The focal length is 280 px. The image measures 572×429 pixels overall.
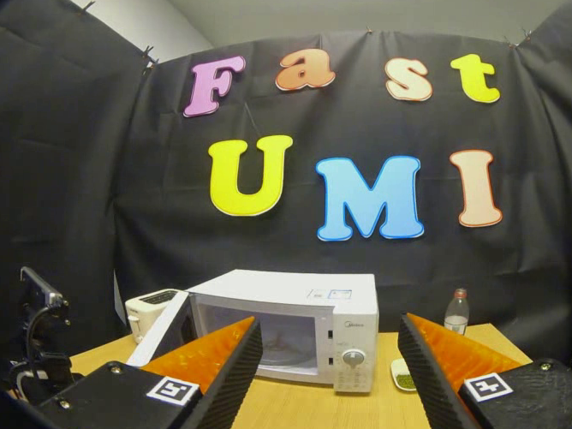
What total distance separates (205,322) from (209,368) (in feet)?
1.701

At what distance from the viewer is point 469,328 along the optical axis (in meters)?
0.680

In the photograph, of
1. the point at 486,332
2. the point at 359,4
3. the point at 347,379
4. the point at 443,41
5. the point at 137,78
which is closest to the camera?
the point at 347,379

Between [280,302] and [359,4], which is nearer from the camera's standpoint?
[280,302]

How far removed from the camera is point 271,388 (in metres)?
0.499

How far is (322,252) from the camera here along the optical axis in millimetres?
870

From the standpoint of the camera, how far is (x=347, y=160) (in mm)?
879

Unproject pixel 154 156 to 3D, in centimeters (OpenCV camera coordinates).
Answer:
(-56.0, -26.7, 103.5)

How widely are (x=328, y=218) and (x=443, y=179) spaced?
1.373 ft

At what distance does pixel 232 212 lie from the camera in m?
0.953

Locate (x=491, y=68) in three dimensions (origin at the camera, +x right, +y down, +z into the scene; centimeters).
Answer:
(82.9, -69.6, 73.9)

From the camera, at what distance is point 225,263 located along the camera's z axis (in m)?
0.946

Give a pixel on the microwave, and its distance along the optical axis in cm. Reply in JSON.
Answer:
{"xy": [324, 299], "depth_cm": 52.5}

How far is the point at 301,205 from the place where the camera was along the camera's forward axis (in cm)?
90.2

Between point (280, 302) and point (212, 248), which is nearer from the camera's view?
point (280, 302)

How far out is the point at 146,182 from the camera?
1.017 m

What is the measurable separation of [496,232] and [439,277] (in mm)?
265

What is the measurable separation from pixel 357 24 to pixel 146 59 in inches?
69.98
